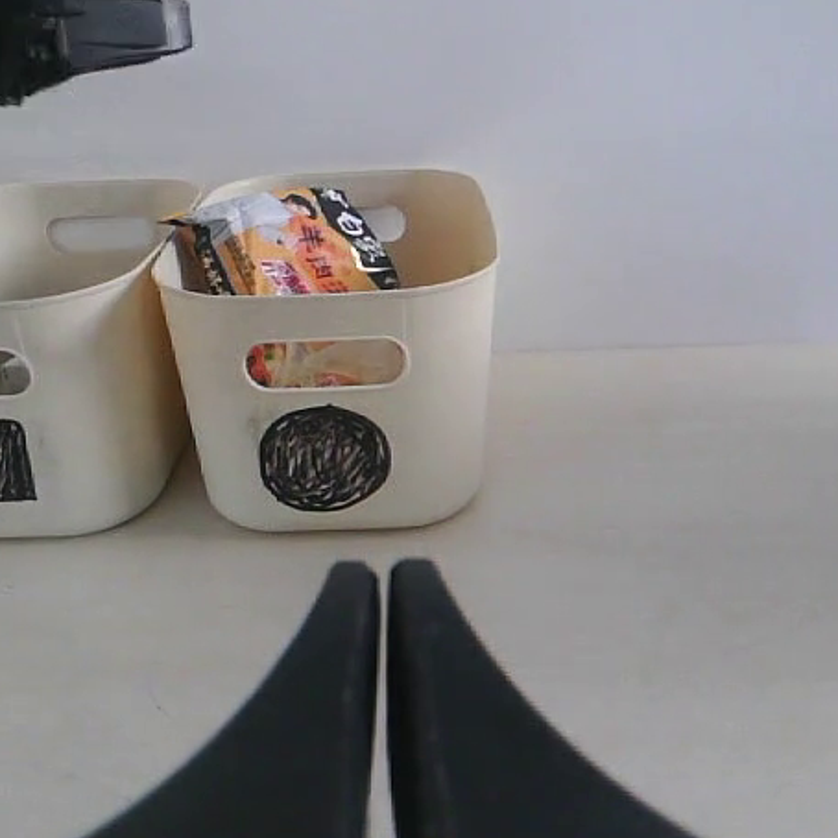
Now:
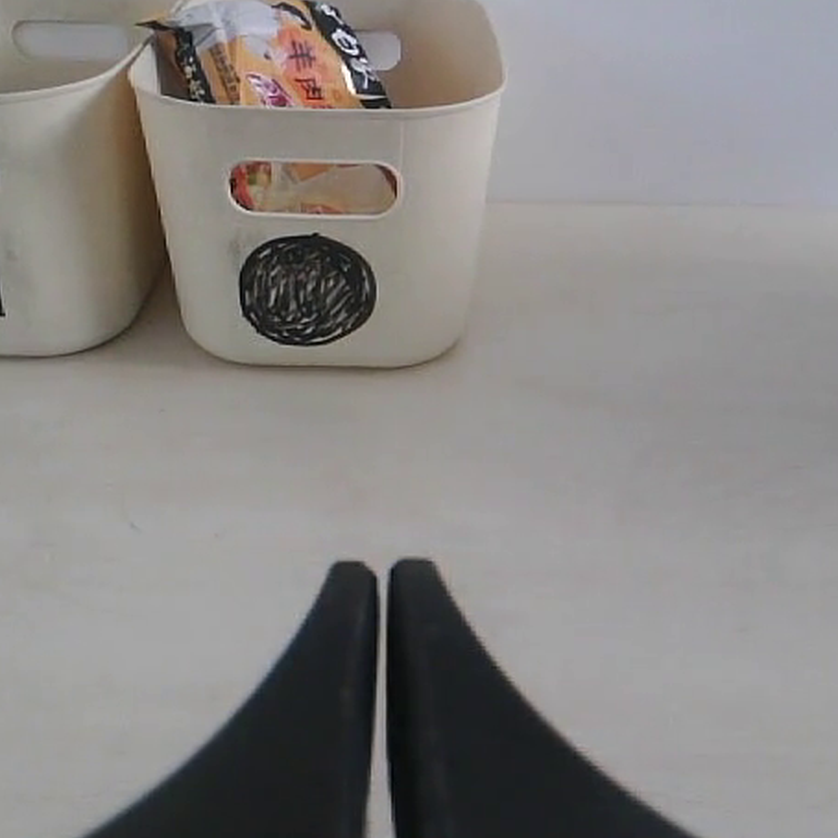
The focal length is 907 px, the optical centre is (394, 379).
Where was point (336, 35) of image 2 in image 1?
[342, 219]
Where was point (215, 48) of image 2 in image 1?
[230, 241]
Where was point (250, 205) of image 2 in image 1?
[267, 381]
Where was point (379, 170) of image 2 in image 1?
[387, 343]
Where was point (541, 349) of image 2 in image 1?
[557, 500]
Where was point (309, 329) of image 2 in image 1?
[328, 495]
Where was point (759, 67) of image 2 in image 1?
[744, 217]
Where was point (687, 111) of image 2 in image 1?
[680, 260]
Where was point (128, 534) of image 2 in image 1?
[156, 716]
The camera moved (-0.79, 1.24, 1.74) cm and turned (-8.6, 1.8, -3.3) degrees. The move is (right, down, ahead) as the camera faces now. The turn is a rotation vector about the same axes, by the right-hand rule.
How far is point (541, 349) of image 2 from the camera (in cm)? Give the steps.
Match in image 1: (557, 500)
Lens distortion: small
With the camera's turn undone = (557, 500) rotated by (8.6, -1.8, 3.3) degrees = (523, 371)
Parallax in y = 371 − 349 = 22 px
Pixels from centre = 371 − 379 = -8 px
Depth = (focal length × move down − pixels from centre × move ahead) ÷ parallax = (907 × 1.24 − (-8) × 1.74) ÷ 22 = (1124.68 − (-13.92)) ÷ 22 = 1138.6 ÷ 22 = 51.8 cm
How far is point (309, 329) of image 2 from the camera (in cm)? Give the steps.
Match in image 1: (328, 495)
Lens distortion: small
With the camera's turn undone = (328, 495) rotated by (8.6, -1.8, 3.3) degrees = (297, 354)
Parallax in y = 354 − 329 = 25 px
Pixels from centre = 354 − 379 = -25 px
Depth = (focal length × move down − pixels from centre × move ahead) ÷ parallax = (907 × 1.24 − (-25) × 1.74) ÷ 25 = (1124.68 − (-43.5)) ÷ 25 = 1168.18 ÷ 25 = 46.7 cm
